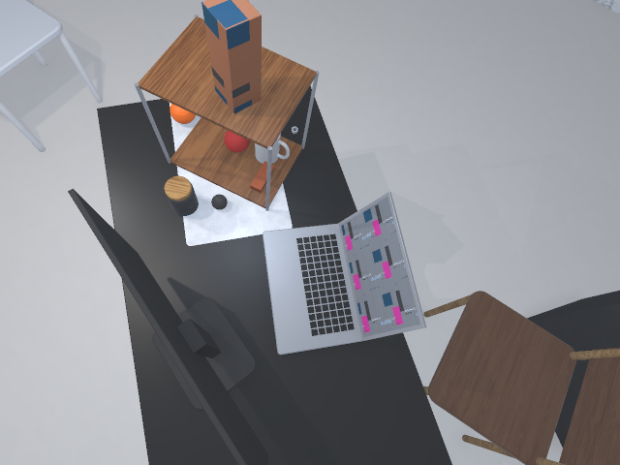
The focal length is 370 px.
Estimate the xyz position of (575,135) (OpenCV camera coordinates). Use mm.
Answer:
(1655, -606, 2300)

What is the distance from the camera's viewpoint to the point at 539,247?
1980 millimetres

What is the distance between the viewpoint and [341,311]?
96.0cm

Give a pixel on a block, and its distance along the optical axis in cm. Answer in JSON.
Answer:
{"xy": [261, 177], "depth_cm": 105.2}

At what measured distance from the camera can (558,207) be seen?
2088 mm

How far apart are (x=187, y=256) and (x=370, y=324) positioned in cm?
50.5

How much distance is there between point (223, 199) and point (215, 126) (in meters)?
0.261

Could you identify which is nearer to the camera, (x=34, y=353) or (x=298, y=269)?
(x=298, y=269)

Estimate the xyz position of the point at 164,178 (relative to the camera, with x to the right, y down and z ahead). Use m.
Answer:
(-0.412, -0.152, 1.045)

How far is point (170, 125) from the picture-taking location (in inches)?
43.64

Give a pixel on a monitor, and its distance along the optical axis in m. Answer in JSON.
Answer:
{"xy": [209, 318], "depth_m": 0.917}

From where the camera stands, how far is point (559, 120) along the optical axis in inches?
91.56

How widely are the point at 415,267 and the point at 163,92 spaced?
1436 millimetres

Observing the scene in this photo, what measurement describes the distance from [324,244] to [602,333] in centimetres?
109.4

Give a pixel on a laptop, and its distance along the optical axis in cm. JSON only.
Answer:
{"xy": [341, 281], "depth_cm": 98.9}

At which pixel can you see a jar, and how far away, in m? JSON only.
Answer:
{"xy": [181, 196], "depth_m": 0.916}

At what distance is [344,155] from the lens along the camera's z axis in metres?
2.031

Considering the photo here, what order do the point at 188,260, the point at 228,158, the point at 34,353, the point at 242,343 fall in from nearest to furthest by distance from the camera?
the point at 242,343, the point at 188,260, the point at 228,158, the point at 34,353

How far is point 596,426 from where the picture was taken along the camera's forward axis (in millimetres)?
1064

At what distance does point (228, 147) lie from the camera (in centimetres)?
105.7

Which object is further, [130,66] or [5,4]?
[130,66]
